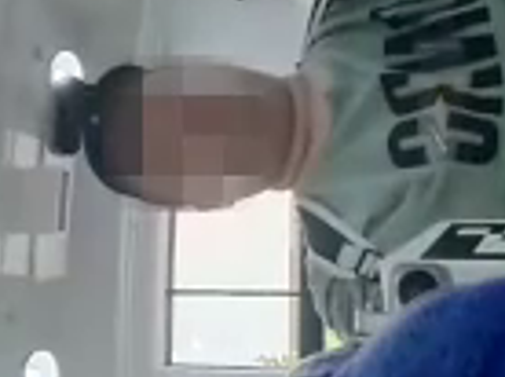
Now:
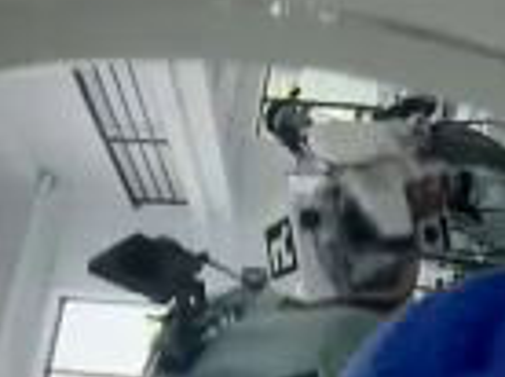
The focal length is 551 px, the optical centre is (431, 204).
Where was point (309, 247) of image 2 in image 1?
out of view
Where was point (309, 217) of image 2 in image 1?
out of view
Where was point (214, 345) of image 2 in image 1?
out of view
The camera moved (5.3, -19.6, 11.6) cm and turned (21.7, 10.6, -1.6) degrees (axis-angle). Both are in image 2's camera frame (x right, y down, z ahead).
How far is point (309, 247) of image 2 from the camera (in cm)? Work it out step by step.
Match in image 1: out of view, so can't triangulate
Depth ≈ 49.5 cm
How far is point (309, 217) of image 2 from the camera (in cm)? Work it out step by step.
Match in image 1: out of view, so can't triangulate
Depth ≈ 49.1 cm
